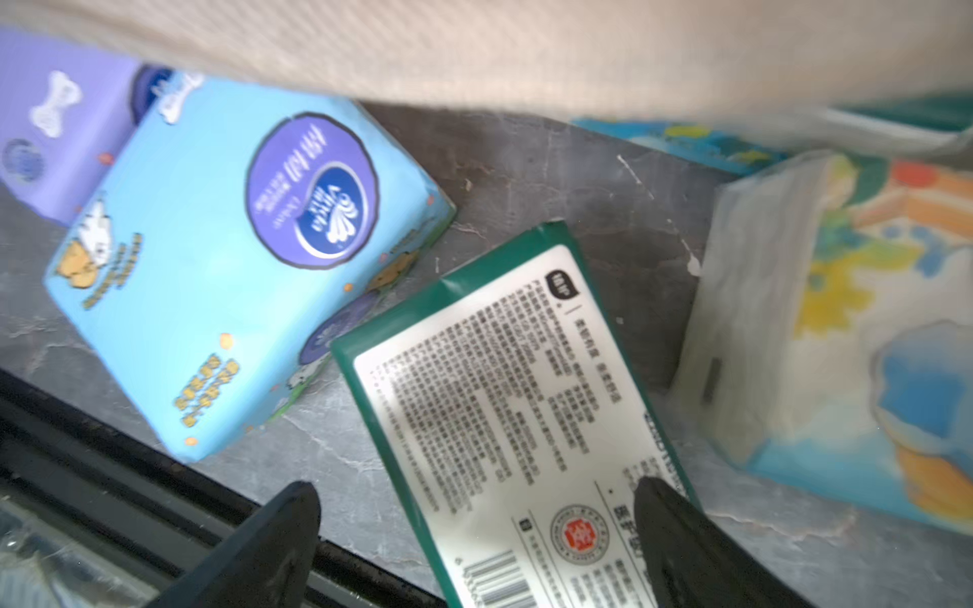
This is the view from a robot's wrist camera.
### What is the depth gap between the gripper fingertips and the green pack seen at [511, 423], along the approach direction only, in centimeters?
1.5 cm

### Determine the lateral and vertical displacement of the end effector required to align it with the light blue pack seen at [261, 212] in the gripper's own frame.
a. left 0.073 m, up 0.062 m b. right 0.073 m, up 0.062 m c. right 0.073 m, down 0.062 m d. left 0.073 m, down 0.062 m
a

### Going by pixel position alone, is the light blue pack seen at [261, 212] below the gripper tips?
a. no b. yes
a

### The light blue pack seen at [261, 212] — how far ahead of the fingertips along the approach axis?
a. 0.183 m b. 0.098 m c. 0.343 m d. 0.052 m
d

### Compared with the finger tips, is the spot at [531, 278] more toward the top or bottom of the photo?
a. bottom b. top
b

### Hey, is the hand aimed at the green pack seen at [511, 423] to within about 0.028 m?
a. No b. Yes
b

